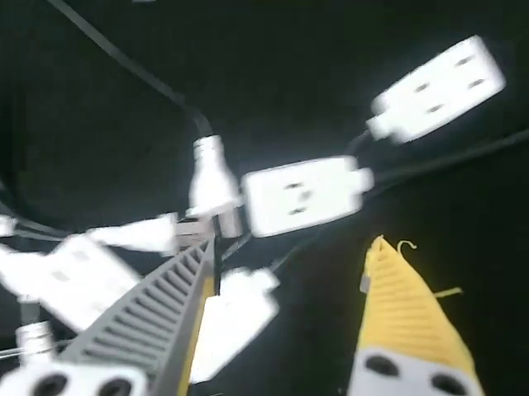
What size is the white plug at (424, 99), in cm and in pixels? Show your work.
Actual size ≈ 7.5 cm
Opposite edges: (371, 132), (493, 58)
Apparent size = √((493 - 371)² + (132 - 58)²) = 143 px
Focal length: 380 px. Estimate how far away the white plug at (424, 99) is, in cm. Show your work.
Distance from the camera = focal length × actual size / apparent size = 380 × 7.5 / 143 = 19.9 cm
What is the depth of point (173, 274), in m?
0.106
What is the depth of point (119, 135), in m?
0.193
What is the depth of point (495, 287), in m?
0.195
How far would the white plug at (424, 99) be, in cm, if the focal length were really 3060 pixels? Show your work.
Distance from the camera = focal length × actual size / apparent size = 3060 × 7.5 / 143 = 160.5 cm
